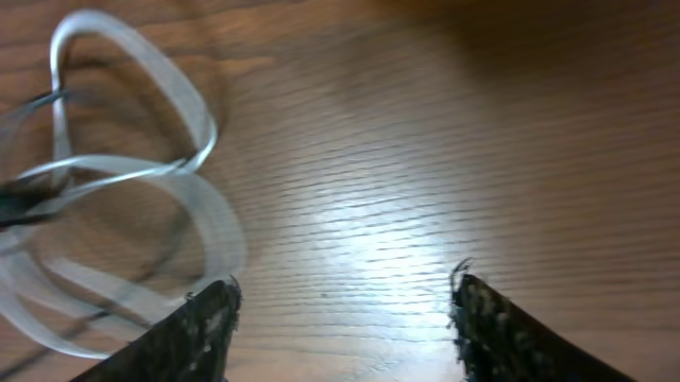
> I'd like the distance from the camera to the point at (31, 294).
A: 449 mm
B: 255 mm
B: 255 mm
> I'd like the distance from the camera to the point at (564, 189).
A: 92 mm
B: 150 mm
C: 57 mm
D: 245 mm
B: 150 mm
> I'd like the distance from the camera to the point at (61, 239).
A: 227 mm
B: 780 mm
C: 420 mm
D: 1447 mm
A: 227 mm
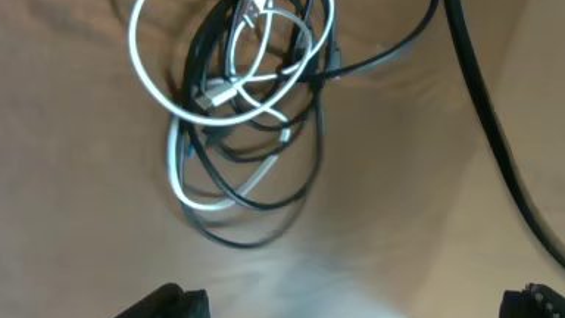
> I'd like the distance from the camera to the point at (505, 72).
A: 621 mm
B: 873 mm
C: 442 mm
B: 873 mm
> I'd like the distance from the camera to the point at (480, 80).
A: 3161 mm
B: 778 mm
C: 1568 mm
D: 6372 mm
B: 778 mm
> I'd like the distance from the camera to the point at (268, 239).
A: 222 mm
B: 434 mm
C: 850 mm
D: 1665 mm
B: 434 mm
